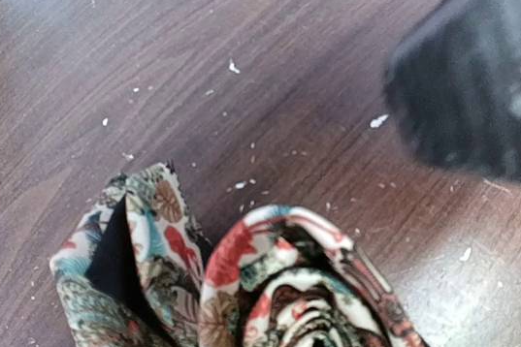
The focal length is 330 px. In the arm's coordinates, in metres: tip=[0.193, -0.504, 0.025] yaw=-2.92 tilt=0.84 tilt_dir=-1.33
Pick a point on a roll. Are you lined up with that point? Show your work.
Roll: pixel (299, 305)
Spot straight below the gripper: (291, 326)
Gap right in the image ≈ 0.003 m
Gap up in the image ≈ 0.008 m
Image right, in the arm's axes = (cos(yaw), sin(yaw)) = (cos(-2.92), sin(-2.92)) = (-0.976, -0.220)
Image up, in the arm's axes = (-sin(yaw), cos(yaw)) = (0.220, -0.976)
Move = gap right × image right + gap up × image up = 0.003 × (-0.976, -0.220) + 0.008 × (0.220, -0.976) = (-0.001, -0.008) m
Target = tip + move = (0.193, -0.504) + (-0.001, -0.008) = (0.192, -0.512) m
Distance to move = √((-0.001)² + (-0.008)²) = 0.008 m
Lined up (within 0.02 m)? 0.008 < 0.02, so yes
